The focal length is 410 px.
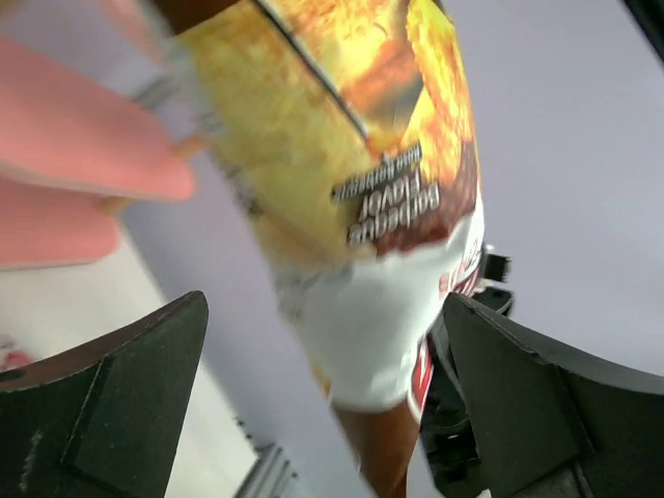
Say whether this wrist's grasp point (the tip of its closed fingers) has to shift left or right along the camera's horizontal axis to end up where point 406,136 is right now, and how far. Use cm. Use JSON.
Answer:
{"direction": "right", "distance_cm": 2.8}

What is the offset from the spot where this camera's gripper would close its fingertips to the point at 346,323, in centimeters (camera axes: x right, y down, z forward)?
(0.7, 1.2, 3.0)

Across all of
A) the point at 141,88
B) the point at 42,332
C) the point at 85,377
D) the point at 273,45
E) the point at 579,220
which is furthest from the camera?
the point at 141,88

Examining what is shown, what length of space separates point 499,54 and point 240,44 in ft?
2.327

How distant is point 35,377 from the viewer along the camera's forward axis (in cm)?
7.3

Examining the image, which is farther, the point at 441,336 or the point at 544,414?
the point at 441,336

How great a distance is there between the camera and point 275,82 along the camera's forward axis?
12.8cm

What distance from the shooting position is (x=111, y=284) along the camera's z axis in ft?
2.144

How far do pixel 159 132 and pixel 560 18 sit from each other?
0.692m

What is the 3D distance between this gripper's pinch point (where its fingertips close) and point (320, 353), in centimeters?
5.0

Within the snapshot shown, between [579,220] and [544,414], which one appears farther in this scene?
[579,220]

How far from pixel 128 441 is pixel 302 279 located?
9.5 centimetres

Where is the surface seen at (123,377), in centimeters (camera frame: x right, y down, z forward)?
(-4.7, 2.8, 8.9)

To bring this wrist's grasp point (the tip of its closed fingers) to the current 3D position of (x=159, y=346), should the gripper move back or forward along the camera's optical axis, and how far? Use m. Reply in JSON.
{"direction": "back", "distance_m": 0.042}

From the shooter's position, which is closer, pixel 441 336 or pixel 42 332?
pixel 441 336

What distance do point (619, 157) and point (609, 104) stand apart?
0.296 ft

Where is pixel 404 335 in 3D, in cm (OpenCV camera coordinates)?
(3.1, 3.7, 17.9)

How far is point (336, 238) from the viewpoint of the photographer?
0.513 ft

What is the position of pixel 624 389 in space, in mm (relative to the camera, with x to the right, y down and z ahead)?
(46, 22, 63)

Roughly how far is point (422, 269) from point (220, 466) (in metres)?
0.628

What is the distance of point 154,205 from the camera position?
816mm

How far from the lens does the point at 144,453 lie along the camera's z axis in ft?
0.326

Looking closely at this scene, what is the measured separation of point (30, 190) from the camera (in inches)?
22.34

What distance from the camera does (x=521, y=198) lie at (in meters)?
0.704

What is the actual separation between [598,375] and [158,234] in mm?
849

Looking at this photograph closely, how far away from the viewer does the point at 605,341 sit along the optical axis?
28.01 inches

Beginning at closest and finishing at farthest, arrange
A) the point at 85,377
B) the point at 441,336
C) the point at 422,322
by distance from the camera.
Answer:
the point at 85,377 → the point at 422,322 → the point at 441,336
